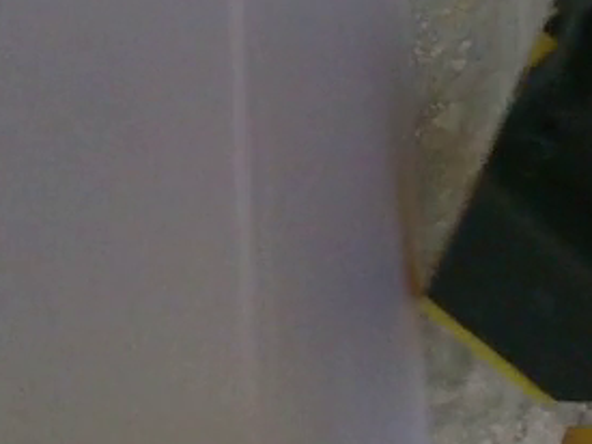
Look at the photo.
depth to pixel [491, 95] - 24.9 cm
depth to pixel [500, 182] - 15.1 cm
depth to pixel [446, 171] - 24.2 cm
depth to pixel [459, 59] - 24.4 cm
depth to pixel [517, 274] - 16.1 cm
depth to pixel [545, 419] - 25.5 cm
